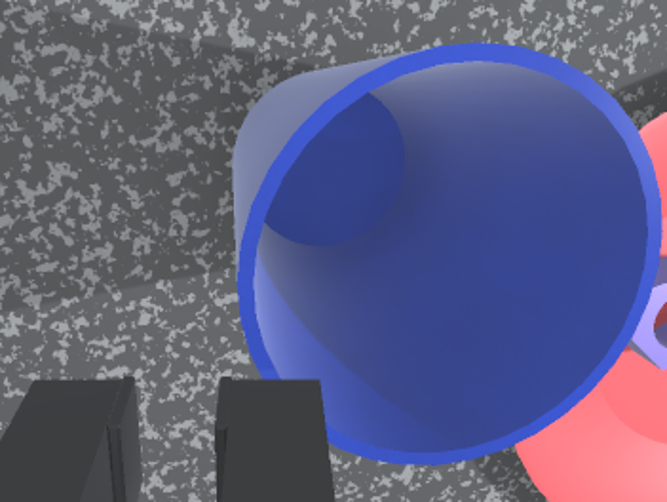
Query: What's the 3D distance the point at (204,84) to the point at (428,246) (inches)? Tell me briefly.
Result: 3.2 inches or so.
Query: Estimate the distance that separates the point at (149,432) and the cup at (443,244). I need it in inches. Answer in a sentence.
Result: They're about 4.8 inches apart.
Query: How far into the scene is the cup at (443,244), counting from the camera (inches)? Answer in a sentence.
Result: The camera is 8.7 inches from the cup at (443,244).
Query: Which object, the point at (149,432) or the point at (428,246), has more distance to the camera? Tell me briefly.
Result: the point at (149,432)
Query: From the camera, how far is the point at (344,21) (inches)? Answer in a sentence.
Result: It's roughly 9.4 inches from the lens.
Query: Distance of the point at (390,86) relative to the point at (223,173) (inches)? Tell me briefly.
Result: roughly 2.3 inches
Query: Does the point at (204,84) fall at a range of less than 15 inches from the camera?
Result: Yep
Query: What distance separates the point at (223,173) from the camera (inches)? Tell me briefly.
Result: Somewhere near 9.5 inches.
